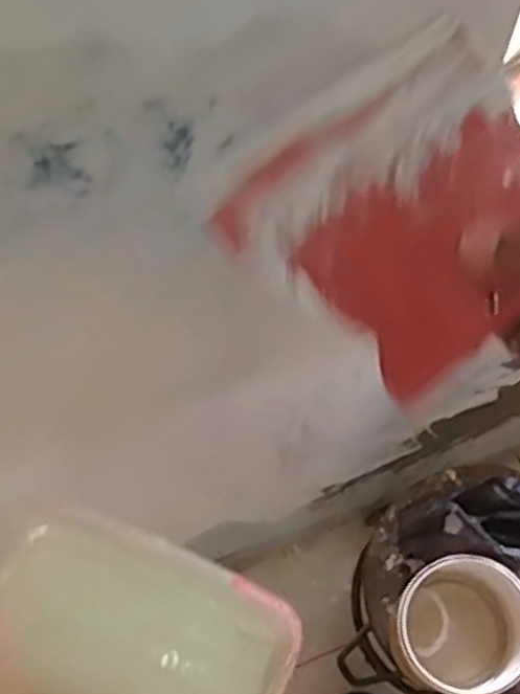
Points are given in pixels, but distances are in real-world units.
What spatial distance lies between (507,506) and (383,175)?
29.93 inches

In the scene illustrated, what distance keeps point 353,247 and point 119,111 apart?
0.179m

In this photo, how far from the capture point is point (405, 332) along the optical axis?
0.293 m

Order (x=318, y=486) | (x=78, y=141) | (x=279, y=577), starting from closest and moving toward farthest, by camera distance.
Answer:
1. (x=78, y=141)
2. (x=318, y=486)
3. (x=279, y=577)

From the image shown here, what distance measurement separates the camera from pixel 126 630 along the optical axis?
0.475 m

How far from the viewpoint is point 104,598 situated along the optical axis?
0.478m

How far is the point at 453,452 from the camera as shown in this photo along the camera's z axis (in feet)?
4.650

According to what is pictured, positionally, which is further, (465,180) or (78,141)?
(78,141)

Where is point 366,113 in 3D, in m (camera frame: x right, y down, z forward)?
(0.040, -0.086, 0.316)

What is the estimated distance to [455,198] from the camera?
0.304m

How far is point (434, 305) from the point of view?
11.69 inches

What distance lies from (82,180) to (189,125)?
6.3cm

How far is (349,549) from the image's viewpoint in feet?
4.880

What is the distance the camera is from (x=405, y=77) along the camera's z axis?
0.320m

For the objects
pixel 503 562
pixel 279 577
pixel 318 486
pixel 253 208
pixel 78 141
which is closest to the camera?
pixel 253 208

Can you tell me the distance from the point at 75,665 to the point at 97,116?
293 millimetres

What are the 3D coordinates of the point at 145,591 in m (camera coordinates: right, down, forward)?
(-0.068, 0.146, 0.490)

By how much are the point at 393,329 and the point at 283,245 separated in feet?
0.161

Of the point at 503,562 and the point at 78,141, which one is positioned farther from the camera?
the point at 503,562

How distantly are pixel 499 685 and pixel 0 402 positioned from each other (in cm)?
61.7

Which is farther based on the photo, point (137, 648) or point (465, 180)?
point (137, 648)

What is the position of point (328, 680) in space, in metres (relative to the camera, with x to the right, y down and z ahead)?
(0.119, 0.589, 1.410)

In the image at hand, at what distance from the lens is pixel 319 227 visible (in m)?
0.302
